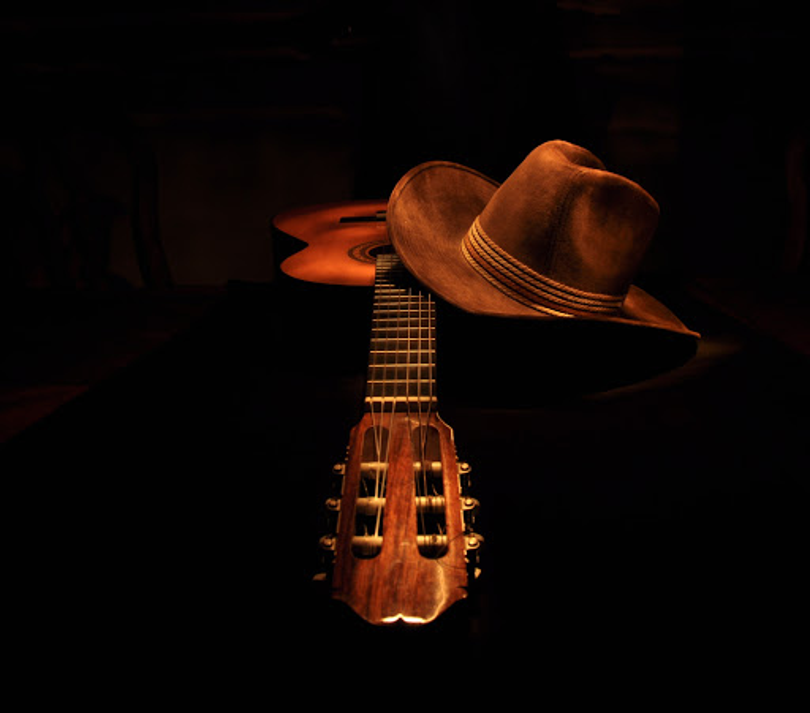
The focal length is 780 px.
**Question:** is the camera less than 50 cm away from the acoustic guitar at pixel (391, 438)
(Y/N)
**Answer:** N

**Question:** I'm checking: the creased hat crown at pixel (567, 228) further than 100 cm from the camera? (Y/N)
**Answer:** N

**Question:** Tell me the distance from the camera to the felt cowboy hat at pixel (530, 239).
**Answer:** The distance from the camera to the felt cowboy hat at pixel (530, 239) is 82 cm.

